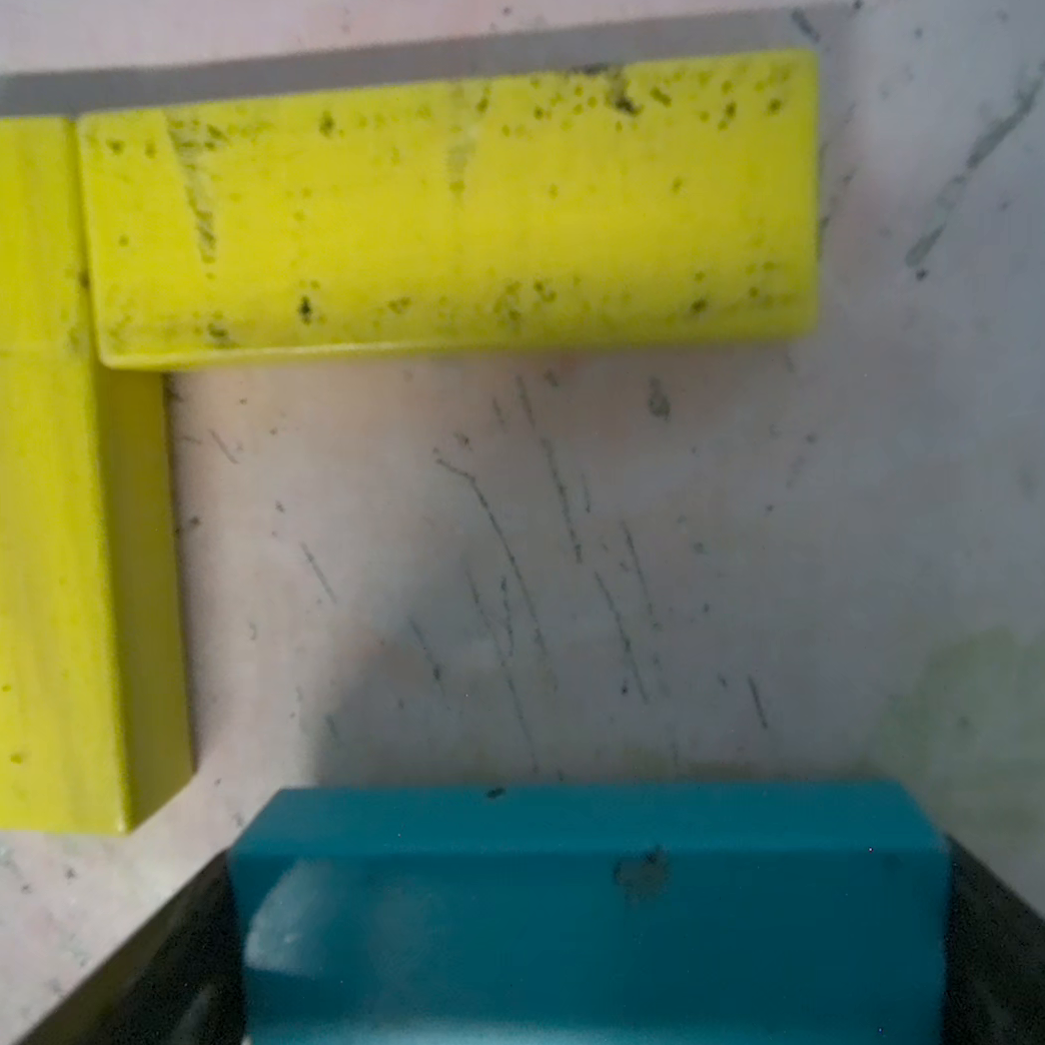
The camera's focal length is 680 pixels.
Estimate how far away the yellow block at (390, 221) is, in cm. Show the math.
Actual span ~ 9.1 cm
Opposite edges: (90, 243), (815, 191)
Span in pixels = sqrt((815 - 90)**2 + (243 - 191)**2) = 727 px
Distance = focal length * actual span / span in pixels = 680 * 9.1 / 727 = 8.5 cm
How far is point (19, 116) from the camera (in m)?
0.10
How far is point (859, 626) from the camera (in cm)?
9.8
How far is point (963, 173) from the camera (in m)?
0.09
